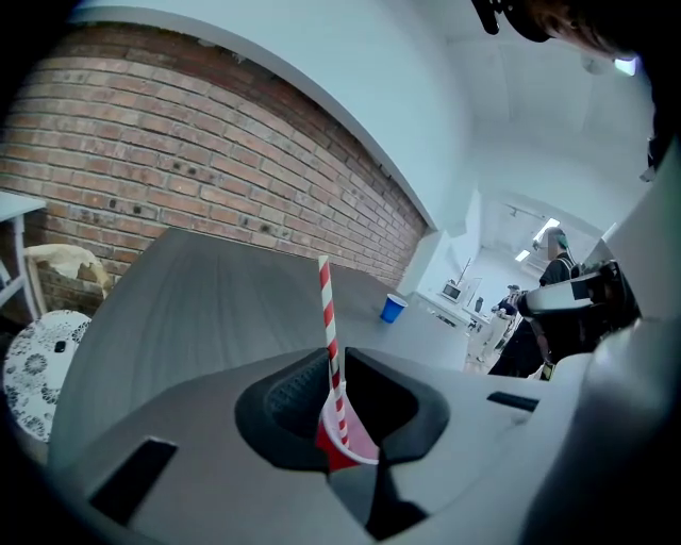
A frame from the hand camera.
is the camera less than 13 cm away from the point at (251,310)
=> No
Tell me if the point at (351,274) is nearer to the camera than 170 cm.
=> Yes
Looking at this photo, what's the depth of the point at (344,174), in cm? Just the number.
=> 79.7
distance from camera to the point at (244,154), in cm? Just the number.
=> 49.1
